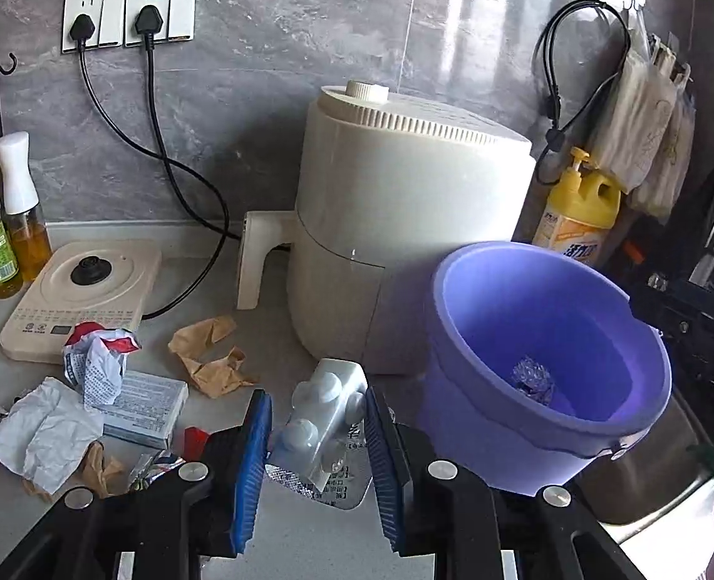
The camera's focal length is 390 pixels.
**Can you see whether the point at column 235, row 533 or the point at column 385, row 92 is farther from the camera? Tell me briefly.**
The point at column 385, row 92 is the more distant one.

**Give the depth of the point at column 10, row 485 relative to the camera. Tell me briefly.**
19.2 cm or so.

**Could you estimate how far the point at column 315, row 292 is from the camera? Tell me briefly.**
It's about 35.4 cm away.

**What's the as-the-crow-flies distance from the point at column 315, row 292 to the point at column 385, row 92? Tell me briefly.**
Close to 19.4 cm.

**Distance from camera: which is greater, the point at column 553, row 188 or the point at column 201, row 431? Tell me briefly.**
the point at column 553, row 188

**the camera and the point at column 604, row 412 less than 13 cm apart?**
nope

